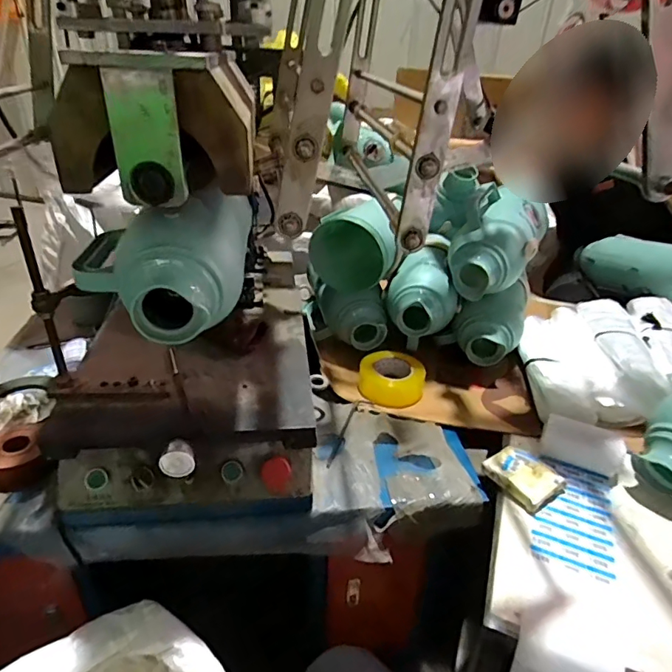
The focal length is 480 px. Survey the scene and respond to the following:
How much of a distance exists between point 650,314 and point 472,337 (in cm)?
45.9

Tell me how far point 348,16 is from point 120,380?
655 millimetres

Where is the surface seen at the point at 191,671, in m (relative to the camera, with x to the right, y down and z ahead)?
(-0.182, 0.423, 0.608)

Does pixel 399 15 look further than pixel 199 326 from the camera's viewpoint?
Yes

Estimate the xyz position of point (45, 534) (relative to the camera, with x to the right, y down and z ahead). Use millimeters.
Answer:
(-404, 275, 670)

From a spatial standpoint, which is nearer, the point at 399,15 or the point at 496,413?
the point at 399,15

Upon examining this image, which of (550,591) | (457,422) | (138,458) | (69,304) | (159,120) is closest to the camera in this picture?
(159,120)

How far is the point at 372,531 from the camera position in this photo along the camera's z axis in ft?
2.416

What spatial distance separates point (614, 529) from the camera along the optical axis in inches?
27.11

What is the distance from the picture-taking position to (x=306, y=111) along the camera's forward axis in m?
0.405

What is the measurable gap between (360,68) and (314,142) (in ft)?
1.414

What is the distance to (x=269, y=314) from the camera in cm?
90.3

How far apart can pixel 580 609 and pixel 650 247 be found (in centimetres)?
105.9

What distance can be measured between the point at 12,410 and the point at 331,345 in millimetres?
664

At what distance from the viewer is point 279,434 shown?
65.0 centimetres

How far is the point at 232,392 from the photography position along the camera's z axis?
70.0 cm

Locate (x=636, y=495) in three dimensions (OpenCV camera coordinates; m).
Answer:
(0.484, 0.258, 0.778)

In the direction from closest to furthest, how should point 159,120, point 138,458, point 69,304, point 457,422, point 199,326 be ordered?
point 159,120 → point 199,326 → point 138,458 → point 457,422 → point 69,304

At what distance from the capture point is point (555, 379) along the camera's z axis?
0.923 metres

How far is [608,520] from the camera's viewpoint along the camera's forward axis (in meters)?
0.703

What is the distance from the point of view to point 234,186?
1.588 ft

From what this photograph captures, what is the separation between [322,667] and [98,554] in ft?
1.251

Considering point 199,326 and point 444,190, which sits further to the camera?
point 444,190
